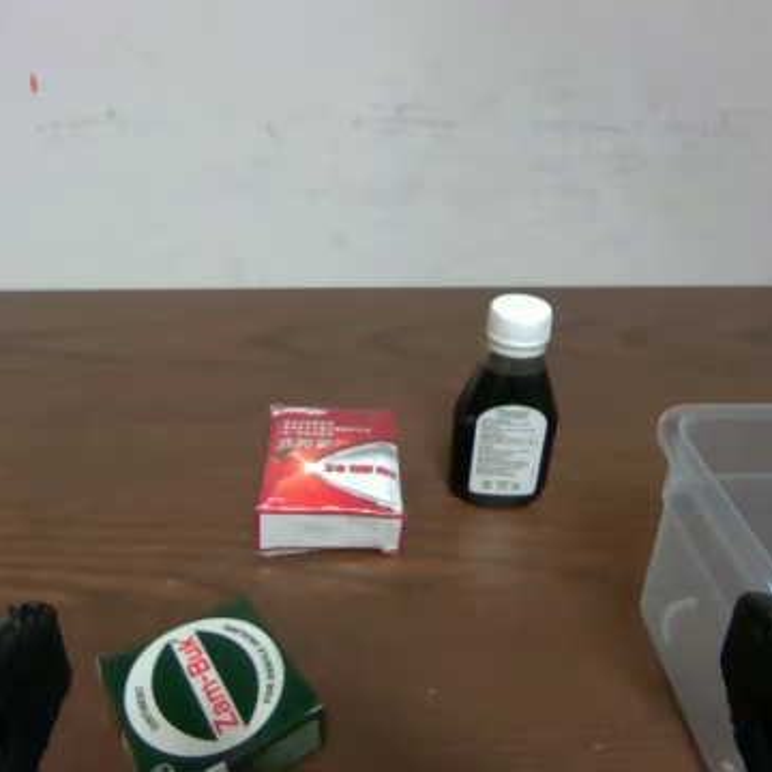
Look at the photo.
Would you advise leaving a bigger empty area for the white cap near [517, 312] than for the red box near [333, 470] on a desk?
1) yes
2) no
2)

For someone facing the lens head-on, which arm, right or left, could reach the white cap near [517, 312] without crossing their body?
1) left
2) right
1)

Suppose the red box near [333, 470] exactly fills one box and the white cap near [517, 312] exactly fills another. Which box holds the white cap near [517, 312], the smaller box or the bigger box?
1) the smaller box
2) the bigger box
1)

